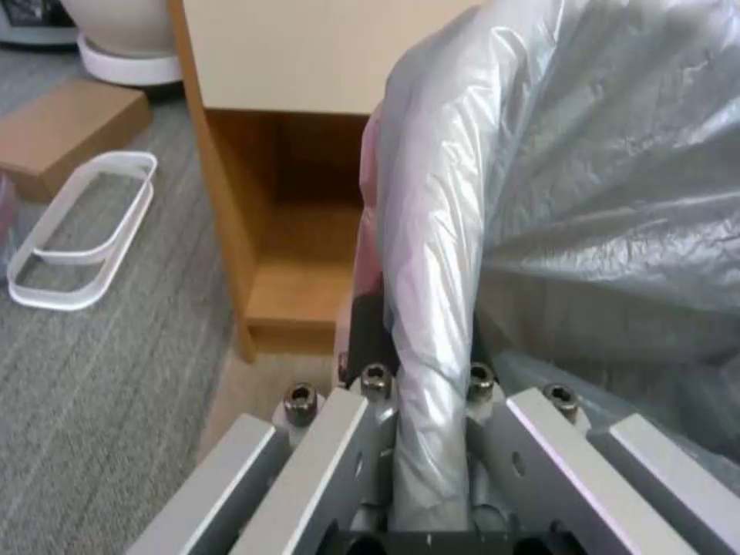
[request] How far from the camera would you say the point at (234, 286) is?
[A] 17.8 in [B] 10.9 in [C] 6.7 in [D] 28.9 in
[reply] [A] 17.8 in
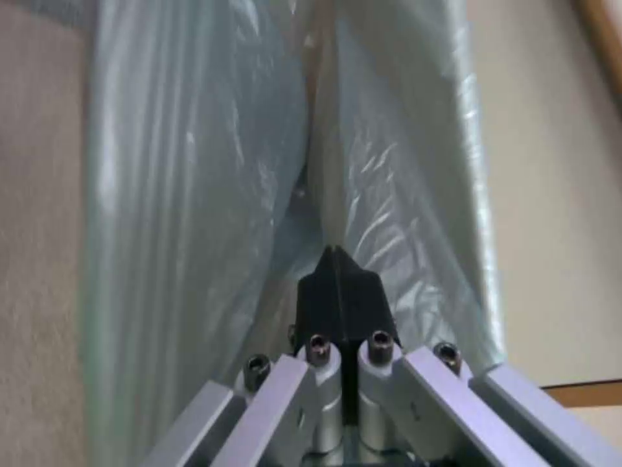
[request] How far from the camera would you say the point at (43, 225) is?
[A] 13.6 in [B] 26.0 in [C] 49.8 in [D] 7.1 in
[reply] [A] 13.6 in
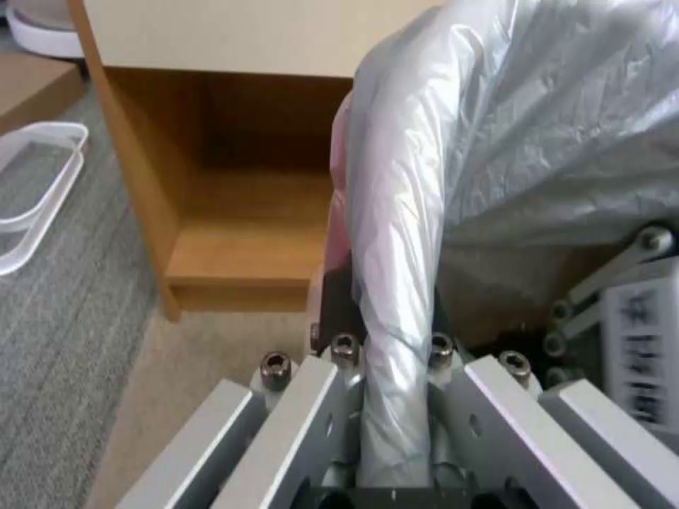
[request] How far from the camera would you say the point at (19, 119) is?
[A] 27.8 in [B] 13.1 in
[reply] [A] 27.8 in
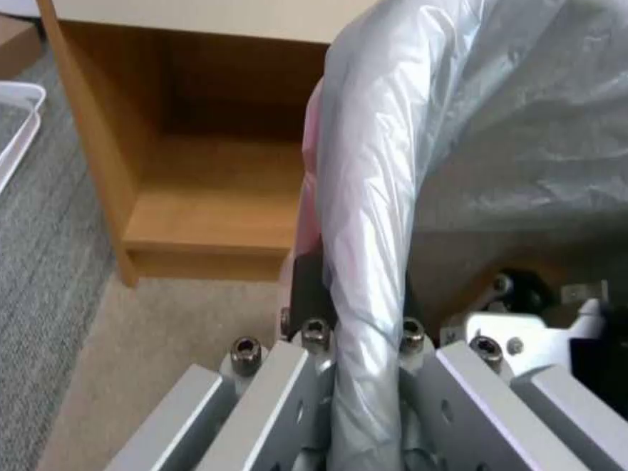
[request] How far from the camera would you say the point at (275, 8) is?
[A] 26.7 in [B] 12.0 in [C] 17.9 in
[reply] [B] 12.0 in
